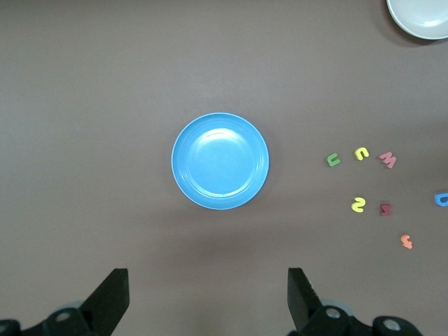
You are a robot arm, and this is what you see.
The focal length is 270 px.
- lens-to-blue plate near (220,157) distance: 0.566 m
